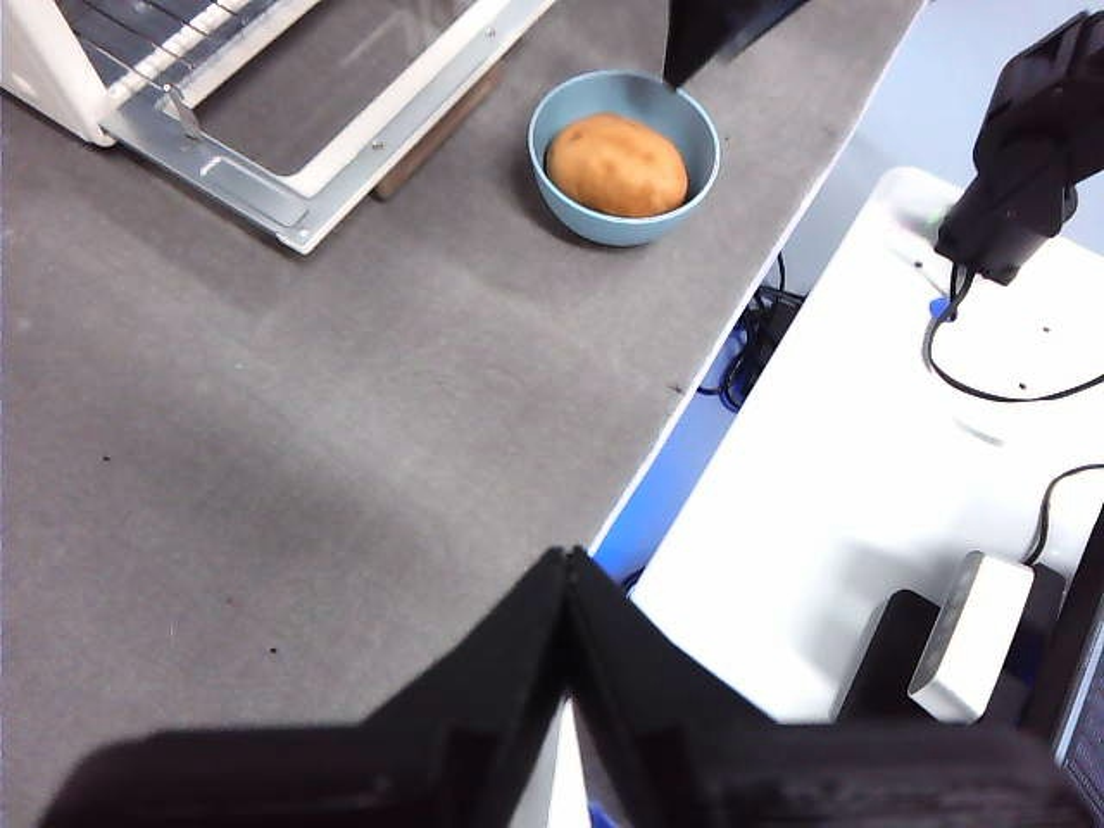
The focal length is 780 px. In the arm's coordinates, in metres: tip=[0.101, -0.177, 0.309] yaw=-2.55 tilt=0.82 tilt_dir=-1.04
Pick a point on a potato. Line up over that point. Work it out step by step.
Potato: pixel (611, 163)
Spot straight below the gripper: (532, 743)
Gap right in the picture ≈ 0.044 m
Gap up in the picture ≈ 0.324 m
Picture right, in the arm's axes = (cos(yaw), sin(yaw)) = (cos(-2.55), sin(-2.55)) = (-0.830, -0.558)
Picture up, in the arm's axes = (-sin(yaw), cos(yaw)) = (0.558, -0.830)
Move = gap right × picture right + gap up × picture up = 0.044 × (-0.830, -0.558) + 0.324 × (0.558, -0.830) = (0.144, -0.293) m
Goal = tip + move = (0.101, -0.177) + (0.144, -0.293) = (0.245, -0.470) m
Distance to move = √(0.144² + (-0.293)²) = 0.326 m
Lined up to begin with (within 0.02 m)? 0.326 ≥ 0.02, so no
